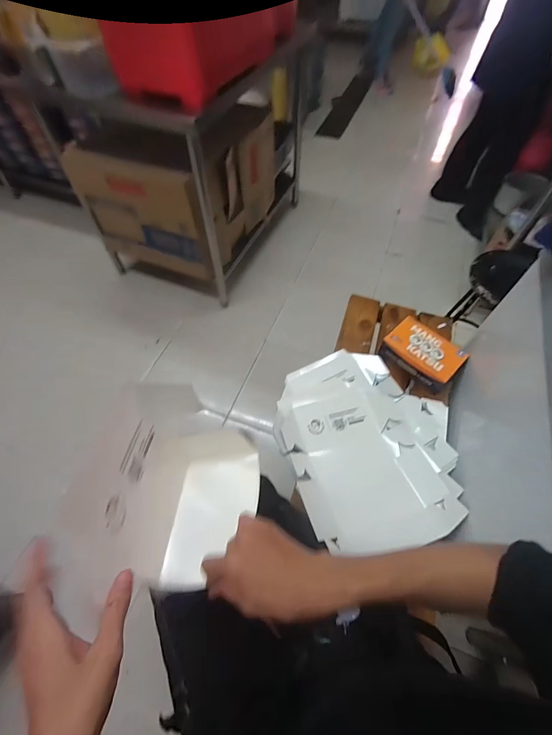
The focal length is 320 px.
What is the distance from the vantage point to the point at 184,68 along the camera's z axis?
0.830 metres

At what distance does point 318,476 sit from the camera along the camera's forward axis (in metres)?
0.652

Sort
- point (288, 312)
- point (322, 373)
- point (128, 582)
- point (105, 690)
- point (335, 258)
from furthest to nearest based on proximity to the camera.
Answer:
point (335, 258) > point (288, 312) > point (322, 373) > point (128, 582) > point (105, 690)

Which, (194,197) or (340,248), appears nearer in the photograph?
(194,197)

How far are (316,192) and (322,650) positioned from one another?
2164mm

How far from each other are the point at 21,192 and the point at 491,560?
2784 mm

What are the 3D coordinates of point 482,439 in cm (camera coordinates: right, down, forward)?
(43.5, 15.3, 68.2)

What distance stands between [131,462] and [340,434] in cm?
47.0

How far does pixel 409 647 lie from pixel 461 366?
57.3 cm

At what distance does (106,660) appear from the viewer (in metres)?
0.230

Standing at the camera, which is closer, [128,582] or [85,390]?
[128,582]

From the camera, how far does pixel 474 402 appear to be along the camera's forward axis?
0.721m

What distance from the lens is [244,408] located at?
1309mm

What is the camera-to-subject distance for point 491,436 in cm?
66.9

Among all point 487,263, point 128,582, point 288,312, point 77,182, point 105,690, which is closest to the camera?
point 105,690

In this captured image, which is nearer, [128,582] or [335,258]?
[128,582]

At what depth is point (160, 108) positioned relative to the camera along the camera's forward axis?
3.192 ft

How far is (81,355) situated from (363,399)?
1.248m

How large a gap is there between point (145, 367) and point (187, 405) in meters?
1.066

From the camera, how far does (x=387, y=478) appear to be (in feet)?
2.167

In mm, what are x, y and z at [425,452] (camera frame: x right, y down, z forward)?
(317, 179, 682)

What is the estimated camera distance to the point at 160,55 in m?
0.820

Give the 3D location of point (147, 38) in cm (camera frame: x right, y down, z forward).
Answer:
(-31.6, -81.1, 79.6)
